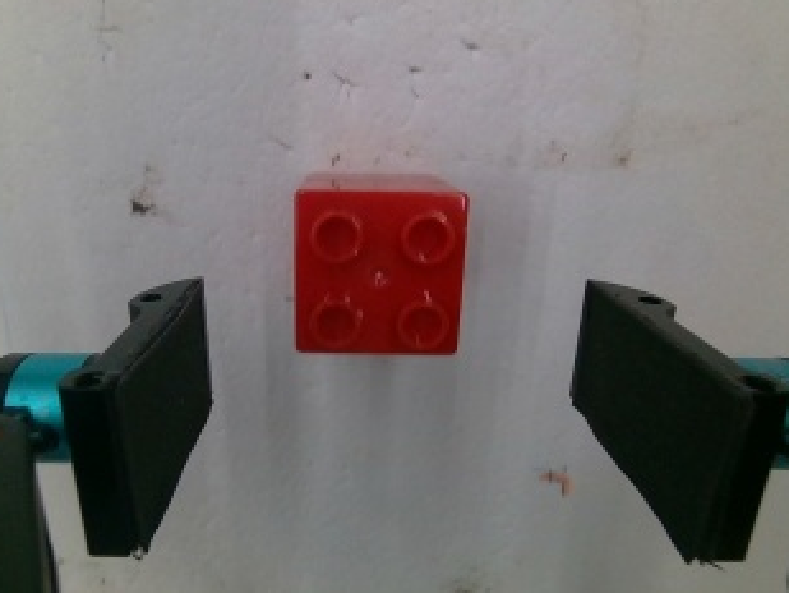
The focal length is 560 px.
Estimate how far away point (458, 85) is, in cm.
12.9
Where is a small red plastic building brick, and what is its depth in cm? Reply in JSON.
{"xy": [381, 261], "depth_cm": 10.9}
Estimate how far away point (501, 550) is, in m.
0.161
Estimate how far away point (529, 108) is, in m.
0.131
